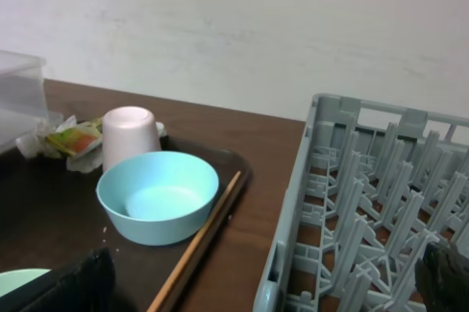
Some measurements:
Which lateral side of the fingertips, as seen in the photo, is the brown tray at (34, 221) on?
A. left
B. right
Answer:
A. left
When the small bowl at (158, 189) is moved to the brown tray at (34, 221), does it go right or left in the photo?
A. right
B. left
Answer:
B. left
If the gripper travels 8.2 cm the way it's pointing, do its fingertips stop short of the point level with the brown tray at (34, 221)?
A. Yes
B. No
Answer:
A. Yes
